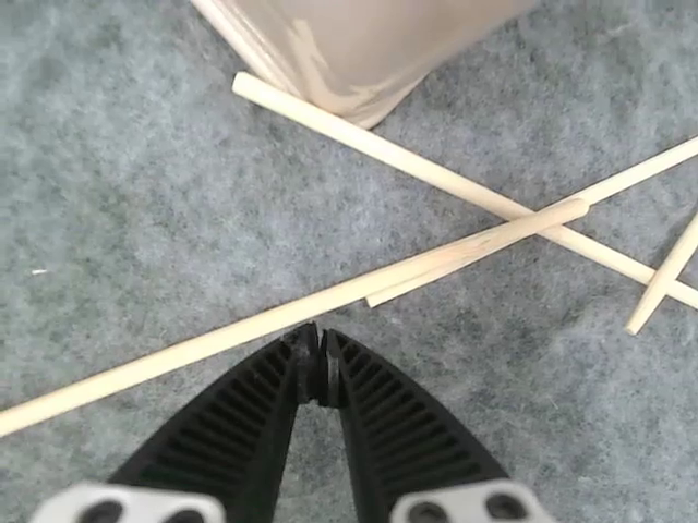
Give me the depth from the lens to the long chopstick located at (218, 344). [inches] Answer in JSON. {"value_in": 5.2}
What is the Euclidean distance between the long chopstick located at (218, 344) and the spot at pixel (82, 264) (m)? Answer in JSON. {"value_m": 0.040}
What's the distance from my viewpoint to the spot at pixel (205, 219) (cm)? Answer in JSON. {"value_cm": 13.2}
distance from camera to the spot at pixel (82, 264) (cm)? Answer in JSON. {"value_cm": 12.5}
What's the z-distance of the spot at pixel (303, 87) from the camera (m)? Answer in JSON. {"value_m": 0.137}
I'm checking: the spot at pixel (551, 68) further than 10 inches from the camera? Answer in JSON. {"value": false}
